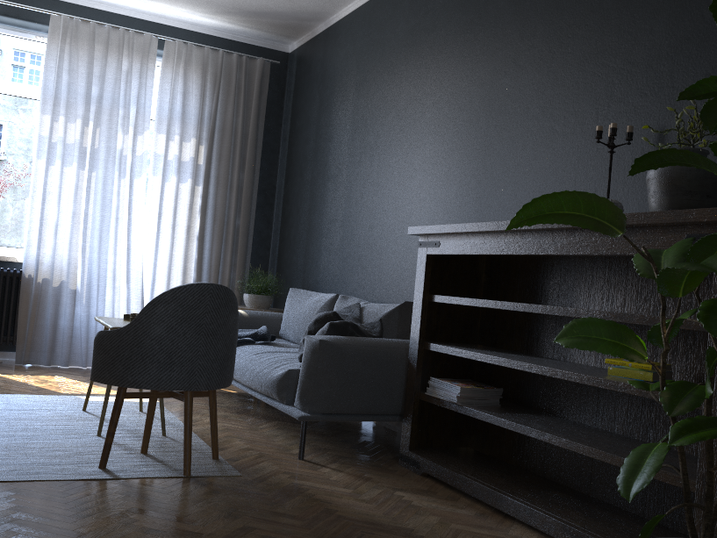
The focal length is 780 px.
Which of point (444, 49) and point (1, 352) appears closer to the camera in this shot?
point (444, 49)

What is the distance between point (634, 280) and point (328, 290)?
3.13 m

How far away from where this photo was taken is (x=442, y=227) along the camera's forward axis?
3556 mm

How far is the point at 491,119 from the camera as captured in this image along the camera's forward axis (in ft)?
13.5

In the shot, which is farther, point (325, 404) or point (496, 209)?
point (496, 209)

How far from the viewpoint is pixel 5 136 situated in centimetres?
641

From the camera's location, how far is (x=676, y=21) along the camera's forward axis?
302 cm

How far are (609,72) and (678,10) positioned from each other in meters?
0.40

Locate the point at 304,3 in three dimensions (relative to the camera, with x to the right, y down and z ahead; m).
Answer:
(-0.42, -2.06, 6.04)

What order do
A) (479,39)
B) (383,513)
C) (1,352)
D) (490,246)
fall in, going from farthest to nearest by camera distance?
(1,352), (479,39), (490,246), (383,513)

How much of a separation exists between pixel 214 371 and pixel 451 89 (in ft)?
7.30

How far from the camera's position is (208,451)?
3714 millimetres

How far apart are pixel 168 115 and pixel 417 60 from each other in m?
2.57

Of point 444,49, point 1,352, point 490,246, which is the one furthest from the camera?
point 1,352

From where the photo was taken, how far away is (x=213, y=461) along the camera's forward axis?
11.6ft

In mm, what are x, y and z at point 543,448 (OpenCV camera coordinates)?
(819, 792, 3425)

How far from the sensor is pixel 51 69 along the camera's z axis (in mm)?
6191

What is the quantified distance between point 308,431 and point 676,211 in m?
2.70

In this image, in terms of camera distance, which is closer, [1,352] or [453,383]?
[453,383]

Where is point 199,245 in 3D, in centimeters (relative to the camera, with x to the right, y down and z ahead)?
(-136, -20, 667)

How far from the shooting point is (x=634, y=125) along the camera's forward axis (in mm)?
3174

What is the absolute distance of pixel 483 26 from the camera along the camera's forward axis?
428cm

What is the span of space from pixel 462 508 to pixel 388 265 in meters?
2.16
